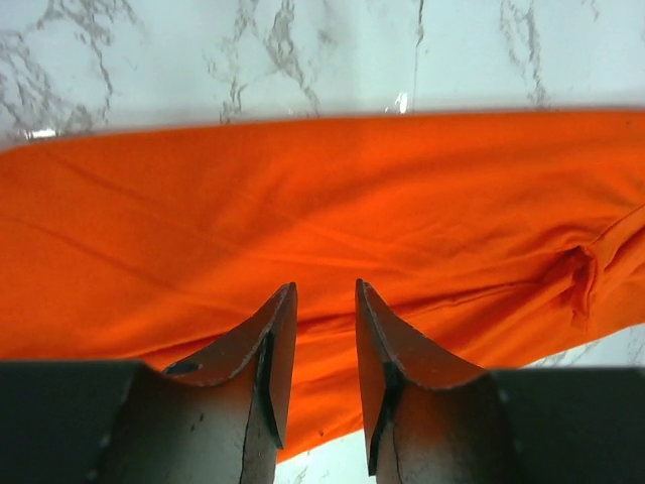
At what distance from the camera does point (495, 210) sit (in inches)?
10.06

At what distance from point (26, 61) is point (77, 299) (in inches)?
3.92

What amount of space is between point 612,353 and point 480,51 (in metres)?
0.368

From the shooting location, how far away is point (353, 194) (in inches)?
8.37

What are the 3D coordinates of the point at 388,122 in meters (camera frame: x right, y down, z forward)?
(0.032, -0.064, 0.208)

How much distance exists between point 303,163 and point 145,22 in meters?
0.087

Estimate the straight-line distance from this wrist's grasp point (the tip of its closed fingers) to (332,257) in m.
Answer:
0.077

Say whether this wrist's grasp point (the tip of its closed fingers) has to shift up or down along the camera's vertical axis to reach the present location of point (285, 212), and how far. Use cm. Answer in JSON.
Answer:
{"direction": "up", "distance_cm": 3.5}

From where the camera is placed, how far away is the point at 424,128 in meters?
0.217

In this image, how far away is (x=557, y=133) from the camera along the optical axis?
0.254 meters

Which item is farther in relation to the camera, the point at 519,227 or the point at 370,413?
the point at 519,227

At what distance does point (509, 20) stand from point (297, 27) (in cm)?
12.3

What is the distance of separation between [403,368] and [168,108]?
149 mm

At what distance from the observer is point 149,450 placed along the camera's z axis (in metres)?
0.036

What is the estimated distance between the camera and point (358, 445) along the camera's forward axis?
0.303 m

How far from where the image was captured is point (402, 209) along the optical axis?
22.9cm

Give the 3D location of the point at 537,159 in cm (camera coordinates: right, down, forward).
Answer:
(13.5, -5.4, 25.4)

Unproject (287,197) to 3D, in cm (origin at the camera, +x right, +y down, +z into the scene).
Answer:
(-2.0, -2.3, 19.9)

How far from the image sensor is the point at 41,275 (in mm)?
170

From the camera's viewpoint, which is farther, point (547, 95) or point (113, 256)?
point (547, 95)

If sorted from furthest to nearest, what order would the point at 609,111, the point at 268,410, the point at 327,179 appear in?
1. the point at 609,111
2. the point at 327,179
3. the point at 268,410

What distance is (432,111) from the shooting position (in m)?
0.218

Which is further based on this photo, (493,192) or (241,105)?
(493,192)

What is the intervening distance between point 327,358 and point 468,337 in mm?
110

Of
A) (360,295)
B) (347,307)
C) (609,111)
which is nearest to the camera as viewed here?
(360,295)

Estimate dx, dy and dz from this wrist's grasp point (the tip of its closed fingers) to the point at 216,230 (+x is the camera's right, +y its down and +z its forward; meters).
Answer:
(-0.053, -0.025, 0.043)

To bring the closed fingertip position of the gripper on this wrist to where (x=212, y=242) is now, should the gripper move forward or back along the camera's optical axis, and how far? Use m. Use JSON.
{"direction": "forward", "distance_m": 0.045}
